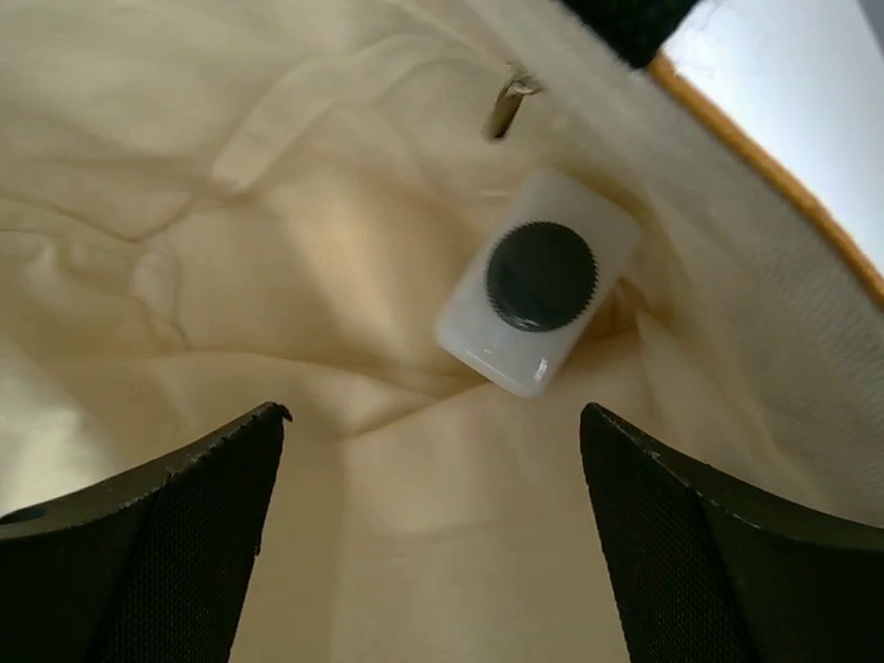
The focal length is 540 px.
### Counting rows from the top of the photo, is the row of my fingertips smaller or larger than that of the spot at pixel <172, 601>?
Smaller.

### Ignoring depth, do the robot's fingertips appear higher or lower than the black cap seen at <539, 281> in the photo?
Lower.

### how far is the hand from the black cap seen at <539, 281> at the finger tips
Approximately 6 cm.

